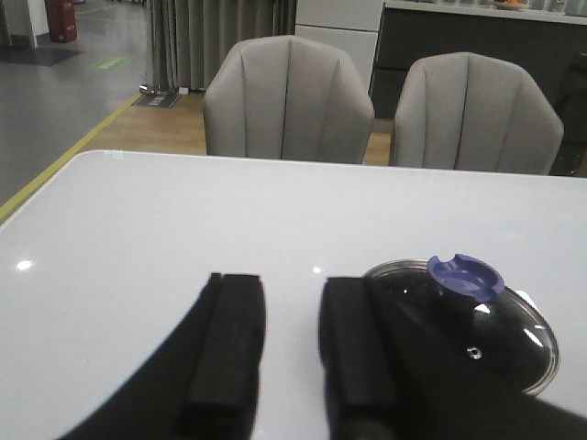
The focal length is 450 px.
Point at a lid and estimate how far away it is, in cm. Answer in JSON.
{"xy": [498, 330], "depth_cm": 38.4}
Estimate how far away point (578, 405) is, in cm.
42.7
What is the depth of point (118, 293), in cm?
51.6
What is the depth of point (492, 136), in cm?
132.9
